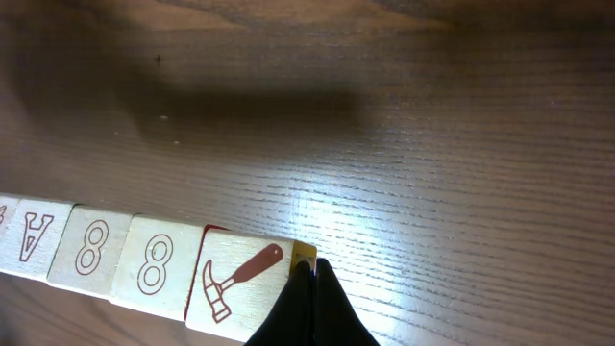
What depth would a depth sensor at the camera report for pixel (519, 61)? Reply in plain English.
Close to 13.3 cm.
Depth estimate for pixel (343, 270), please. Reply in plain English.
The depth is 18.6 cm.
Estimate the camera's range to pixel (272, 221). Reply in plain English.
About 19.2 cm from the camera.
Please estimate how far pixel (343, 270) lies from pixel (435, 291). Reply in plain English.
I get 5.2 cm.
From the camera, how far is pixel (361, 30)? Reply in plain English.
Around 14.9 cm.
